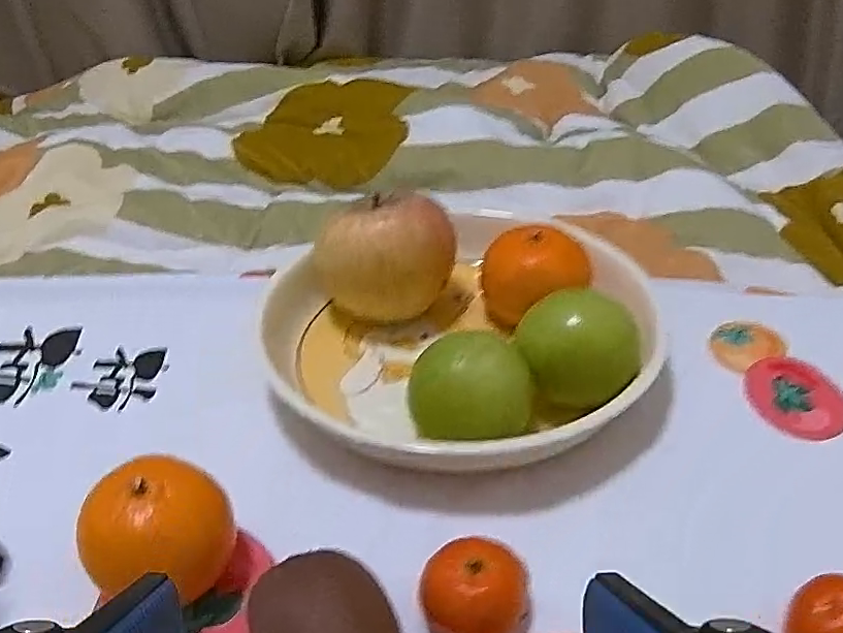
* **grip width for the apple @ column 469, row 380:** 0.051m
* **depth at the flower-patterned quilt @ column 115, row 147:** 1.062m
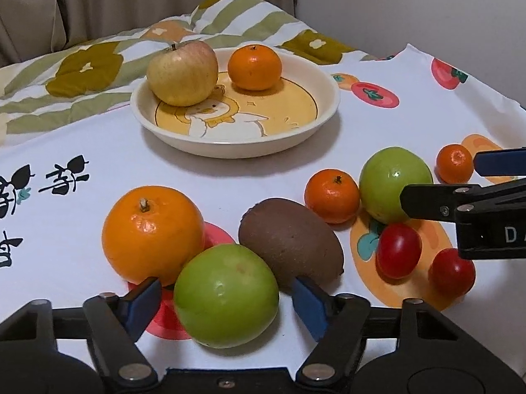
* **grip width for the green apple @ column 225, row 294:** 0.047m
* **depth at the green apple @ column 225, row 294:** 0.128m
